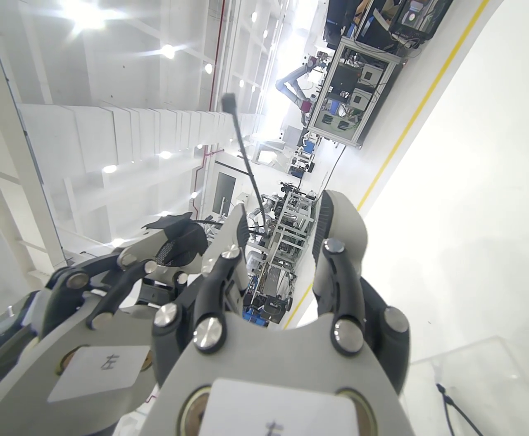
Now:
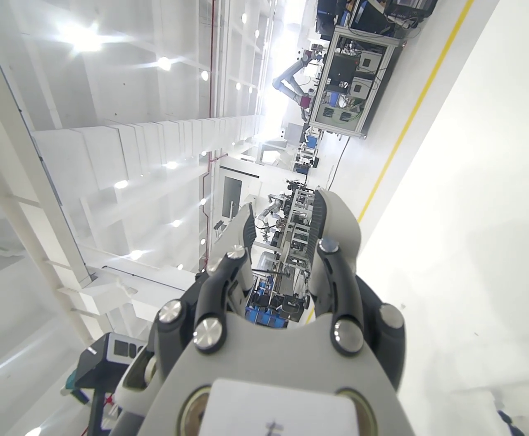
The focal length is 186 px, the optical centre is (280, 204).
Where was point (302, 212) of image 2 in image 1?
[293, 214]
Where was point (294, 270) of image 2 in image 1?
[279, 271]
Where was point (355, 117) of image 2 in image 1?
[352, 126]
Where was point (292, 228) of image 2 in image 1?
[282, 229]
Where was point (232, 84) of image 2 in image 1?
[235, 80]
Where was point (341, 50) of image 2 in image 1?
[345, 61]
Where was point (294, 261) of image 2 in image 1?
[280, 262]
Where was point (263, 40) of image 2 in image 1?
[270, 41]
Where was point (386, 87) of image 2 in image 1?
[384, 101]
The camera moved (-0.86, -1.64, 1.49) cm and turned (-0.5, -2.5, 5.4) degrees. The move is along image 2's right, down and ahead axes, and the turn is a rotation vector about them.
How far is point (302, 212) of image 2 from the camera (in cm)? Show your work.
Match in image 1: (293, 214)
Lens distortion: small
With the camera's turn undone = (293, 214) rotated by (0.5, 2.5, -5.4) degrees = (302, 211)
Parallax in y = 211 - 212 = -1 px, too small to triangulate
Depth by eye ≈ 443.3 cm
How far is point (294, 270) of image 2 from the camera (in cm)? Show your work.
Match in image 1: (279, 271)
Lens distortion: small
With the camera's turn undone = (279, 271) rotated by (0.5, 2.5, -5.4) degrees = (293, 269)
Parallax in x = 293 - 294 = -1 px, too small to triangulate
Depth by eye ≈ 479.5 cm
